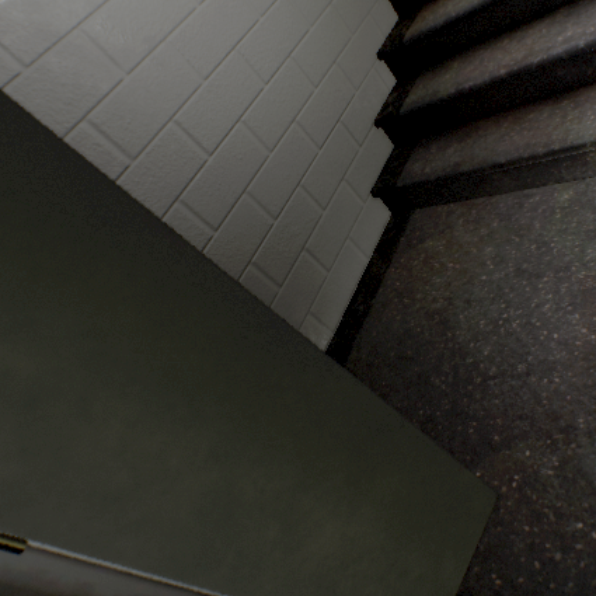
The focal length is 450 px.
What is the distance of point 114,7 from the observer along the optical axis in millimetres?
1377

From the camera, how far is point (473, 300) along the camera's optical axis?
4.93 feet

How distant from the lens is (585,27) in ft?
4.54

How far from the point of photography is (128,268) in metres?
0.56

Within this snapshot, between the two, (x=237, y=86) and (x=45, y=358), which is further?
(x=237, y=86)

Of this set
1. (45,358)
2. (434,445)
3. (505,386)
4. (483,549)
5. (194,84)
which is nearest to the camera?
(45,358)

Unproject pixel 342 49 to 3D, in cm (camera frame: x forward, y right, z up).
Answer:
(197, 21, 113)

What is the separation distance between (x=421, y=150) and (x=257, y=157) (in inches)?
31.1

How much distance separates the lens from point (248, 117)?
1.66 metres

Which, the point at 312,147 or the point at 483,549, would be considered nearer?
the point at 483,549

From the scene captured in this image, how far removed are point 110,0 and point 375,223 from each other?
1292mm

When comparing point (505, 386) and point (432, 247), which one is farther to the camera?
point (432, 247)

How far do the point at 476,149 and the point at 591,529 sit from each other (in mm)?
1345

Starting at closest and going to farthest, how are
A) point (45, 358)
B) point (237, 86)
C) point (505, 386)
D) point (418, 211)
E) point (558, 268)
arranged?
1. point (45, 358)
2. point (505, 386)
3. point (558, 268)
4. point (237, 86)
5. point (418, 211)

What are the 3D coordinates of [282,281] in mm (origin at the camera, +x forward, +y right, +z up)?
(1758, -51, 70)

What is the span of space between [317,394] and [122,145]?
1056mm

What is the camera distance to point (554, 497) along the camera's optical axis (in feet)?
3.31

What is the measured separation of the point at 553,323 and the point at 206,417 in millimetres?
1066

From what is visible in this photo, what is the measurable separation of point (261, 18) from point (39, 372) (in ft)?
5.41

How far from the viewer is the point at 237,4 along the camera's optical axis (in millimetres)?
1634

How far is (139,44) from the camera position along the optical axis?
1423 millimetres

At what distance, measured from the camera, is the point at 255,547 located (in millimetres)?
720

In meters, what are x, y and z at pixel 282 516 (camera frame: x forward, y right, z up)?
(0.74, -0.02, -0.34)
